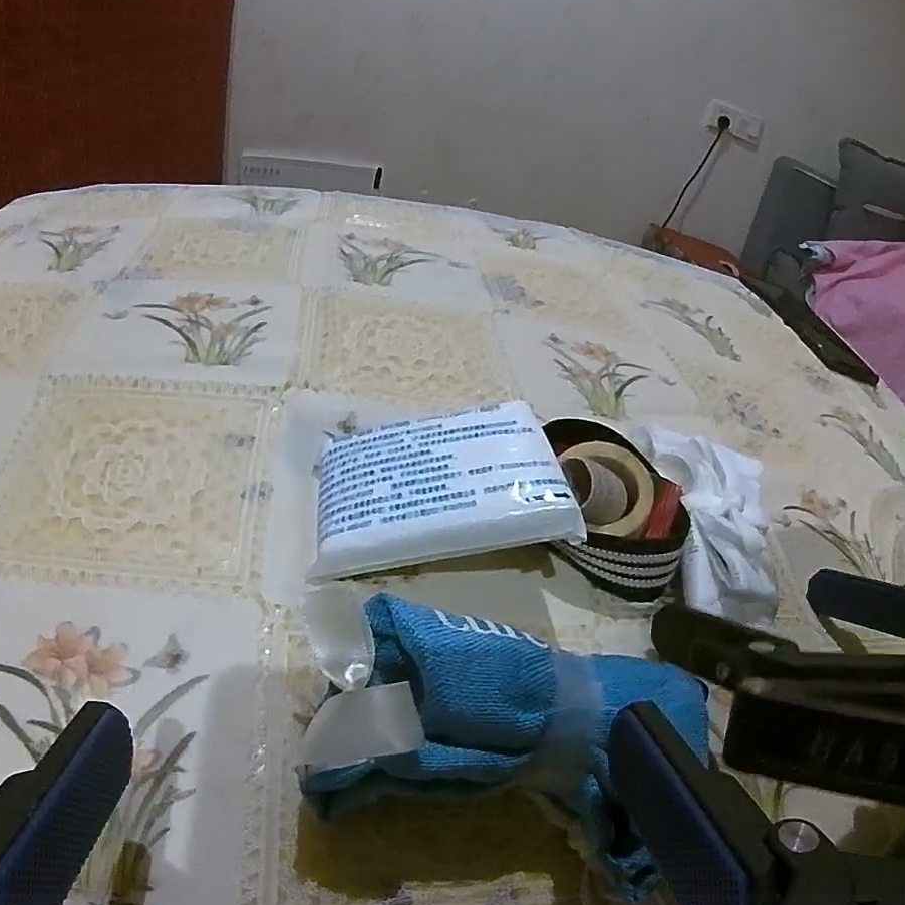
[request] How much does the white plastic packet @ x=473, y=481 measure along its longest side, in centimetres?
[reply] 7.4 cm
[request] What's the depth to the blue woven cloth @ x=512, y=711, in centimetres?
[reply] 12.2 cm
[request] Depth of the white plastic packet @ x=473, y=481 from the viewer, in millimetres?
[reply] 179 mm
